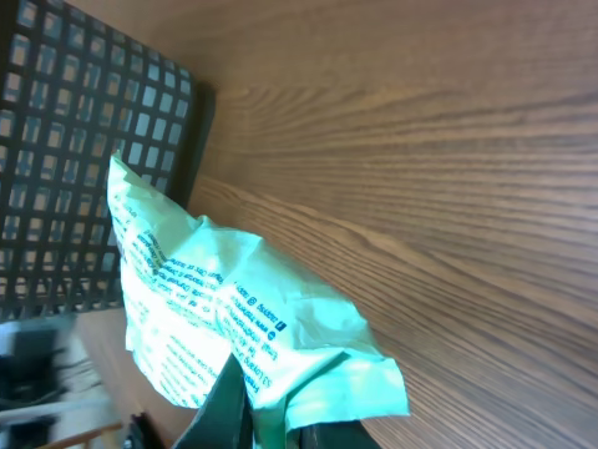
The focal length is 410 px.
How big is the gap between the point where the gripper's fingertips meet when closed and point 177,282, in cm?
3.4

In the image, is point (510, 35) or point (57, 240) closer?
point (510, 35)

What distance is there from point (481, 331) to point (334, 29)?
30.9 centimetres

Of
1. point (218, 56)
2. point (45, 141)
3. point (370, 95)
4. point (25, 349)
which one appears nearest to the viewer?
point (370, 95)

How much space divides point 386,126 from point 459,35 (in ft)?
0.274

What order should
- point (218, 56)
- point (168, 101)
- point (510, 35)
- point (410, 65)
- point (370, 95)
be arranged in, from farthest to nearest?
point (218, 56)
point (168, 101)
point (370, 95)
point (410, 65)
point (510, 35)

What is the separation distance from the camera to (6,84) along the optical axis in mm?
367

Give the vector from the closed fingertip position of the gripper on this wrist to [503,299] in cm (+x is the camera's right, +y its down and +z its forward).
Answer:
(13.4, 1.3, 16.6)

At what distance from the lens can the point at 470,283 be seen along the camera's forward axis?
27.7 centimetres

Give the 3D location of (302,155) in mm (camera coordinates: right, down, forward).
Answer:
(3, -71, 414)

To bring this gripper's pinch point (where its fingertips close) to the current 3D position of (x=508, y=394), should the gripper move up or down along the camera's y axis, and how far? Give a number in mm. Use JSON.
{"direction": "down", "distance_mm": 69}

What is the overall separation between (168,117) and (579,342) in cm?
46.6

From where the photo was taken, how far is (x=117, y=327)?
70.1 centimetres

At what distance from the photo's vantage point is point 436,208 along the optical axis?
0.302 meters

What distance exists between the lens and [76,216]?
468mm

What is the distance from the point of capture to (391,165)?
33.5cm

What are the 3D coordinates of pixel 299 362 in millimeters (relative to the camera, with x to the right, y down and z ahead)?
(0, 25, 75)

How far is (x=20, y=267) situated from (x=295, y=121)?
352 millimetres

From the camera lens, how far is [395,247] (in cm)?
32.2

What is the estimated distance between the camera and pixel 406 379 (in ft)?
0.985

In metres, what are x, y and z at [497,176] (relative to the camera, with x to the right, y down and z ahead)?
(0.131, -0.032, 0.274)

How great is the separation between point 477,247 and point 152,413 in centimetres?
50.9

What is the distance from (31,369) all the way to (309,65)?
331.7cm

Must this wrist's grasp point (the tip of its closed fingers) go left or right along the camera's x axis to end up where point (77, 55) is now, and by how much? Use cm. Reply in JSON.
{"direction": "left", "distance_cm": 22.8}

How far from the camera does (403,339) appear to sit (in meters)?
0.307
